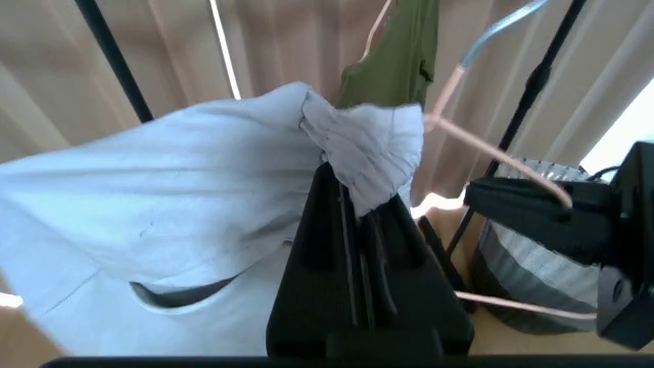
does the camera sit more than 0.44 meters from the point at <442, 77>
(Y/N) Y
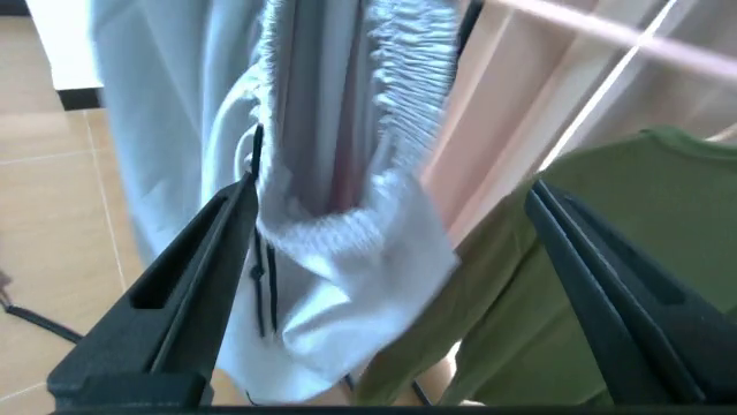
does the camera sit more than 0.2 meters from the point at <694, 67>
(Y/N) Y
